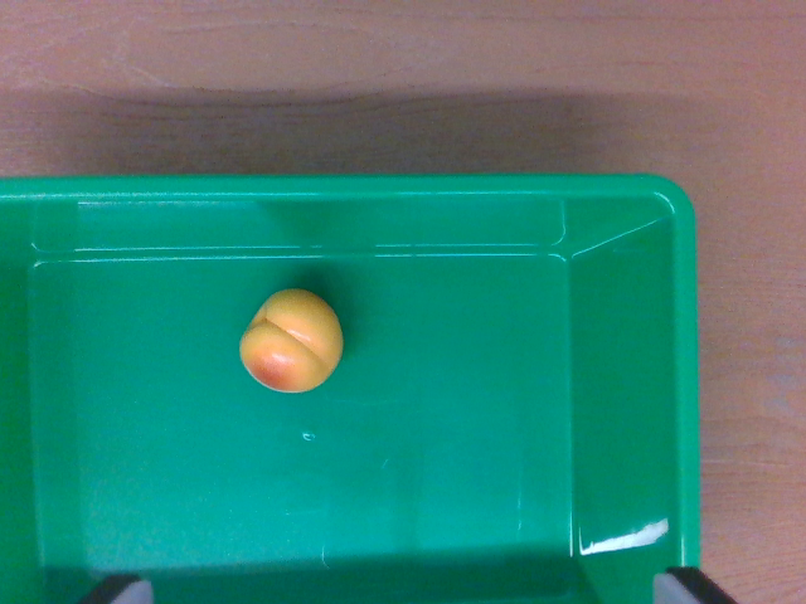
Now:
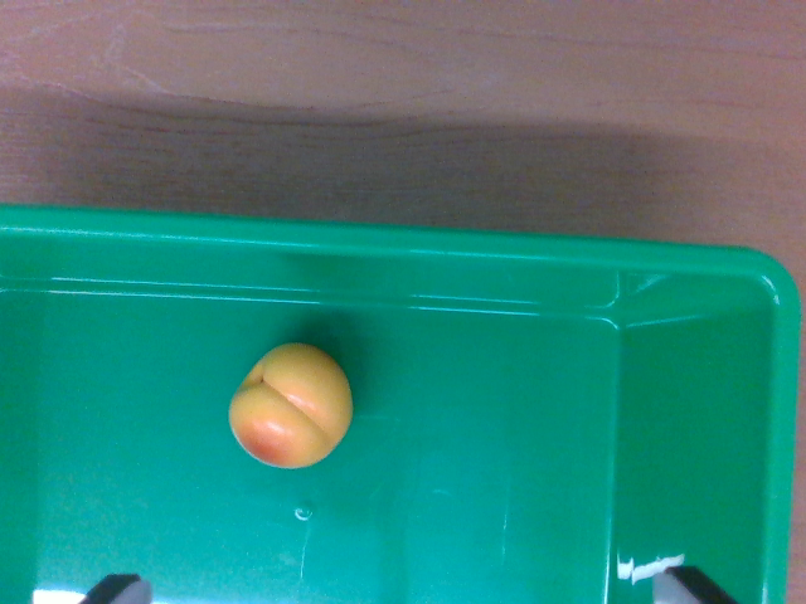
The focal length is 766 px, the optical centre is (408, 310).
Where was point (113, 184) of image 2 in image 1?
[128, 167]
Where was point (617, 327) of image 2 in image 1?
[565, 260]
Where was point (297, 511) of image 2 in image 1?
[305, 435]
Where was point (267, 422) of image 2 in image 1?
[272, 352]
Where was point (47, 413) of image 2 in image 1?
[85, 364]
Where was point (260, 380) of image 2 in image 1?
[263, 320]
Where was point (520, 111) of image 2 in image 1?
[470, 81]
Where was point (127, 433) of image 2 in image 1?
[155, 377]
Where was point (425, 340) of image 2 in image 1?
[402, 283]
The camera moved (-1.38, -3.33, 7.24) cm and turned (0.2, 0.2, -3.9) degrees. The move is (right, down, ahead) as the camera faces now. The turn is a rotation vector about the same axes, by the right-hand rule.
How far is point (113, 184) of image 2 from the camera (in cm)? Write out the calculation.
Match in image 1: (128, 167)
Lens distortion: small
With the camera's turn undone = (128, 167) rotated by (-0.2, -0.2, 3.9) degrees = (135, 151)
Disparity in y = 151 - 184 = -33 px
Pixels from centre = 151 - 310 = -159 px
Depth = (focal length × move down - pixels from centre × move ahead) / disparity = (766 × (-3.33) - (-159) × 7.24) / (-33) = (-2550.78 - (-1151.16)) / (-33) = -1399.62 / (-33) = 42.4 cm
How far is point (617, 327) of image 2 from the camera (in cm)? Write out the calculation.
Match in image 1: (565, 260)
Lens distortion: small
With the camera's turn undone = (565, 260) rotated by (-0.2, -0.2, 3.9) degrees = (565, 273)
Disparity in y = 273 - 327 = -54 px
Pixels from centre = 273 - 310 = -37 px
Depth = (focal length × move down - pixels from centre × move ahead) / disparity = (766 × (-3.33) - (-37) × 7.24) / (-54) = (-2550.78 - (-267.88)) / (-54) = -2282.9 / (-54) = 42.3 cm
